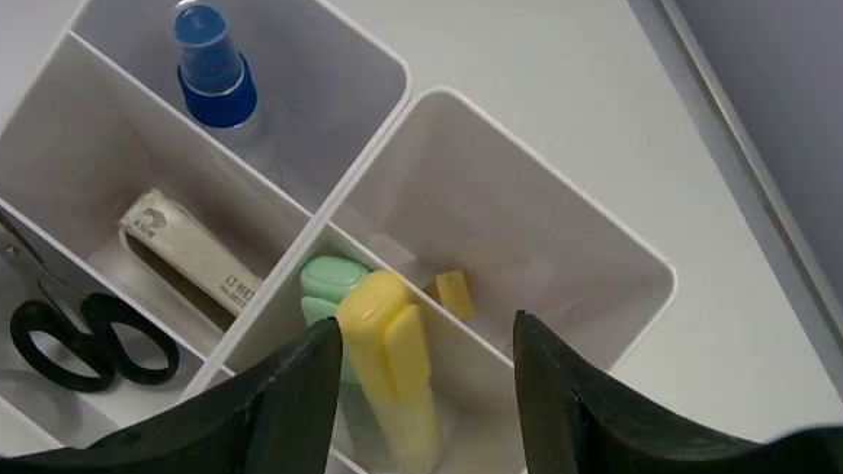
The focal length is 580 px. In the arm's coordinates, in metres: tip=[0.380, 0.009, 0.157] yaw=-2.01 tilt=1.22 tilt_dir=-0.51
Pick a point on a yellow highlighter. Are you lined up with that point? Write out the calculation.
Yellow highlighter: pixel (380, 317)
Going straight down, the gripper lands at: (411, 350)
Error right in the picture ≈ -0.011 m
Error up in the picture ≈ 0.008 m
Picture right, in the arm's axes = (cos(yaw), sin(yaw)) = (cos(-2.01), sin(-2.01)) = (-0.425, -0.905)
Picture up, in the arm's axes = (-sin(yaw), cos(yaw)) = (0.905, -0.425)
Move = error right × picture right + error up × picture up = -0.011 × (-0.425, -0.905) + 0.008 × (0.905, -0.425) = (0.012, 0.007) m
Target = tip + move = (0.380, 0.009) + (0.012, 0.007) = (0.392, 0.016) m
Length of the move = √(0.012² + 0.007²) = 0.014 m
Lined up (within 0.02 m)? 0.014 < 0.02, so yes
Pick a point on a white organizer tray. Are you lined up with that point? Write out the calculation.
White organizer tray: pixel (419, 189)
Going straight down, the gripper lands at: (411, 350)
Error right in the picture ≈ 0.005 m
Error up in the picture ≈ 0.064 m
Picture right, in the arm's axes = (cos(yaw), sin(yaw)) = (cos(-2.01), sin(-2.01)) = (-0.425, -0.905)
Picture up, in the arm's axes = (-sin(yaw), cos(yaw)) = (0.905, -0.425)
Move = error right × picture right + error up × picture up = 0.005 × (-0.425, -0.905) + 0.064 × (0.905, -0.425) = (0.056, -0.032) m
Target = tip + move = (0.380, 0.009) + (0.056, -0.032) = (0.436, -0.023) m
Length of the move = √(0.056² + (-0.032)²) = 0.064 m
Lined up (within 0.02 m)? 0.064 ≥ 0.02, so no
